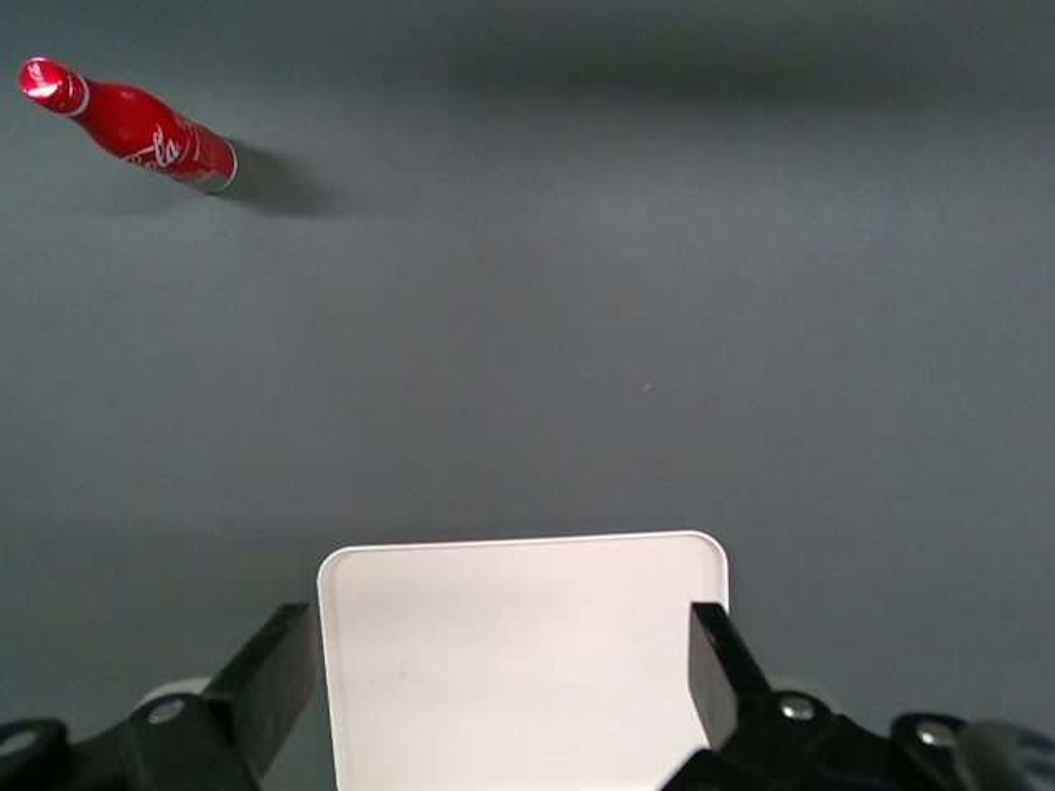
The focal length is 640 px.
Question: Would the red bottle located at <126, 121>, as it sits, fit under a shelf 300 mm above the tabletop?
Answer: yes

